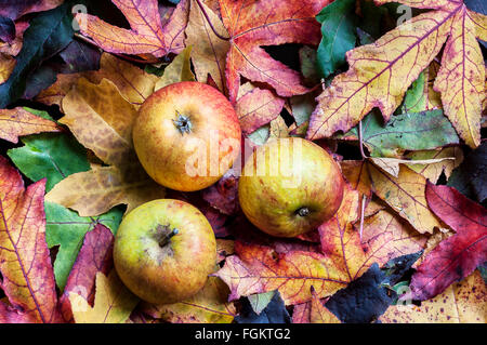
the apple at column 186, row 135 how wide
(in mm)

69 mm

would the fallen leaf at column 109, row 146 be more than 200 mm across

no

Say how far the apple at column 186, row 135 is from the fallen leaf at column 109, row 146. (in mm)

61 mm

